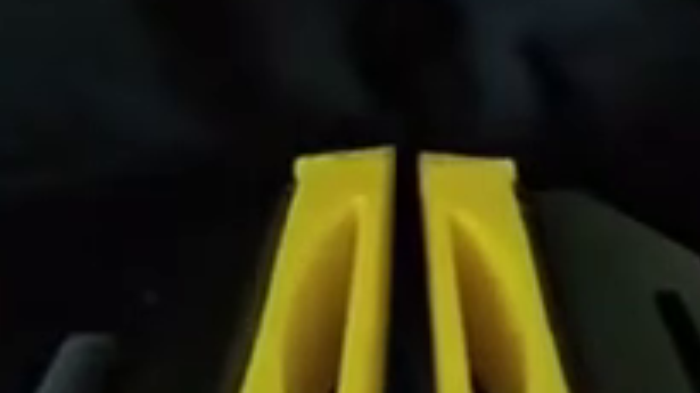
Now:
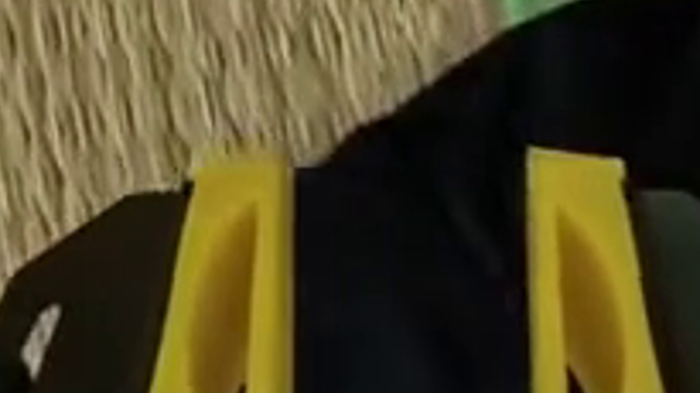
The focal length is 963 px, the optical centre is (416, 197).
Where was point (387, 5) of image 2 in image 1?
out of view
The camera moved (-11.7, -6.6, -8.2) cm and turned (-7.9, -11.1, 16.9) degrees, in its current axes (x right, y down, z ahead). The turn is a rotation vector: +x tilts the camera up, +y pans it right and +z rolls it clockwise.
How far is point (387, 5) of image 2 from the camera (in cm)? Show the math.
In image 1: out of view, so can't triangulate
Estimated depth ≈ 24.3 cm
